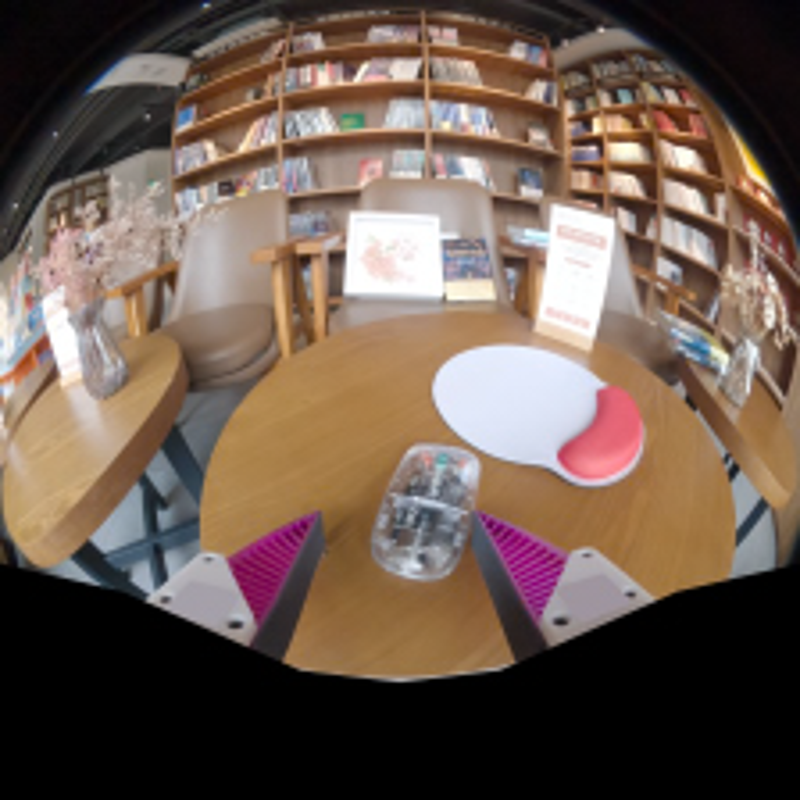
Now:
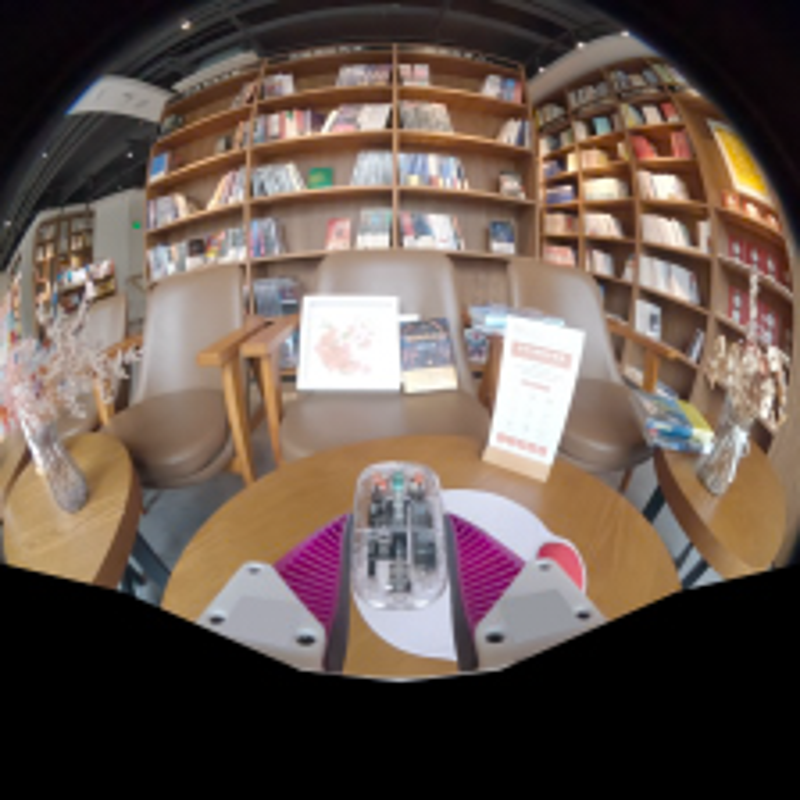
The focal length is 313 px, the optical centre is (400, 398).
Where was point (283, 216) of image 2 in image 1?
[316, 156]
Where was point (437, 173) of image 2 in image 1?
[468, 120]
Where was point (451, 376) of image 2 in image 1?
[490, 289]
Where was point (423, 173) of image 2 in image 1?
[454, 120]
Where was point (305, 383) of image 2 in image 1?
[351, 288]
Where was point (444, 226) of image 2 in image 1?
[476, 168]
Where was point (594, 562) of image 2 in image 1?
[643, 413]
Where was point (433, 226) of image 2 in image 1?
[465, 168]
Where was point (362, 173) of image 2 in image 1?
[394, 118]
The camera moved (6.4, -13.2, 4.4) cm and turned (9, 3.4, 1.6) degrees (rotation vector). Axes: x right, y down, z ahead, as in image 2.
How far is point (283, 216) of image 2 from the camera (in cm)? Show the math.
Match in image 1: (316, 156)
Lens distortion: too large to triangulate
Depth by eye ≈ 169.8 cm
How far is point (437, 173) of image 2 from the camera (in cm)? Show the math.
Match in image 1: (468, 120)
Lens distortion: too large to triangulate
Depth by eye ≈ 145.4 cm
